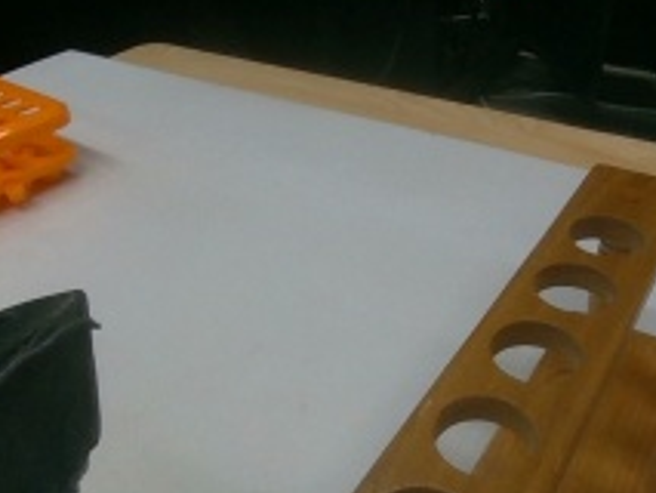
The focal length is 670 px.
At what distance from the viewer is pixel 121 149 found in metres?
0.476

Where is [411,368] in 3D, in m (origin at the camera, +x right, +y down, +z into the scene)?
(0.035, 0.052, 0.280)

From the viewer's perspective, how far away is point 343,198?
0.399m

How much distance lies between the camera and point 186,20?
163.4 cm

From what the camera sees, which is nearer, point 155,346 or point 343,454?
point 343,454

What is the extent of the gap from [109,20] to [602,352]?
1440 millimetres

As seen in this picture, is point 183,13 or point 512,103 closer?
point 183,13

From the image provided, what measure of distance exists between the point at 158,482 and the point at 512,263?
0.643 ft

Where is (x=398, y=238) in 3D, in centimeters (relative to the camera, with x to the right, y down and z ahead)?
(3.8, -0.4, 36.1)

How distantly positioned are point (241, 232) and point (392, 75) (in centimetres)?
134.5

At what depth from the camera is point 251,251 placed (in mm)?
360

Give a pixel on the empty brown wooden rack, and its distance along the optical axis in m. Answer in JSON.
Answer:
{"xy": [534, 420], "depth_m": 0.146}

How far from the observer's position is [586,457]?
21.8 centimetres

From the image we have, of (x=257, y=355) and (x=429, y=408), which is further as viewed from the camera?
(x=257, y=355)

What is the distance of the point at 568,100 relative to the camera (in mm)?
1963

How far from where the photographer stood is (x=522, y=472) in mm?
135

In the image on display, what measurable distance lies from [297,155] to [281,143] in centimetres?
2.2

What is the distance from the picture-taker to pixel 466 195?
1.283ft
